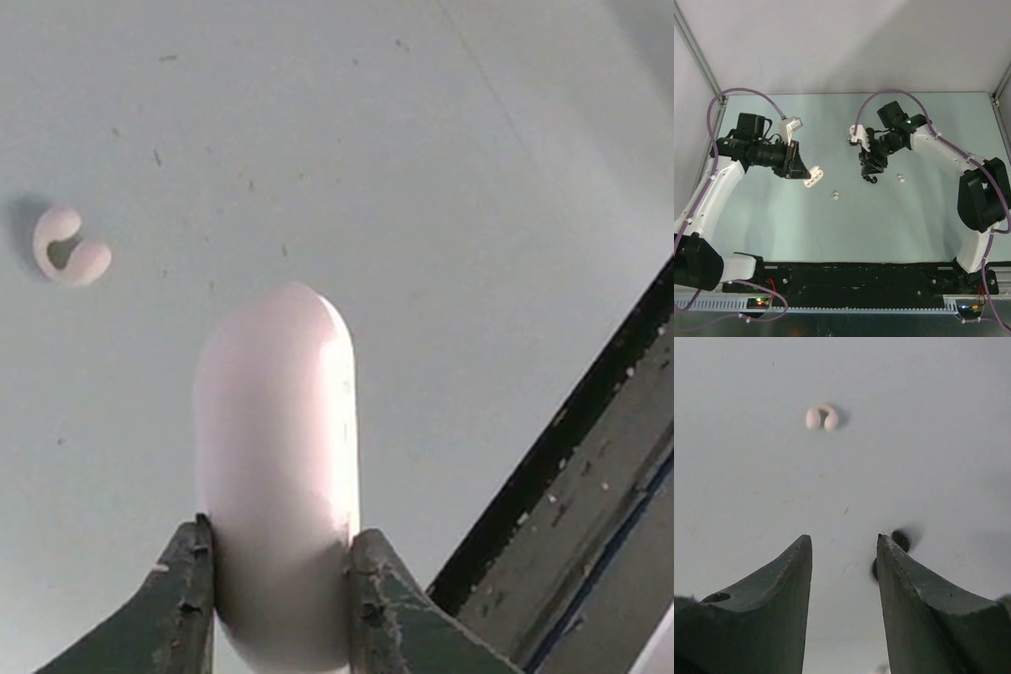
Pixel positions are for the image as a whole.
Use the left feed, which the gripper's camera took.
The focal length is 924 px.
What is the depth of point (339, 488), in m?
0.140
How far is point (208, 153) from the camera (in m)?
0.354
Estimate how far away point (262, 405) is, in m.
0.136
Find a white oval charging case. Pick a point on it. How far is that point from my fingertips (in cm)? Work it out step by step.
Where the fingertips would meet: at (292, 549), depth ≈ 14.9 cm
White oval charging case: at (276, 454), depth ≈ 13.6 cm
Forward = object depth - fingertip depth = 13.6 - 14.9 = -1.3 cm
Right of the fingertips ≈ -0.2 cm
Down from the fingertips ≈ -1.6 cm
Distance = sqrt(forward^2 + right^2 + down^2) = sqrt((-1.3)^2 + (-0.2)^2 + (-1.6)^2) = 2.1 cm
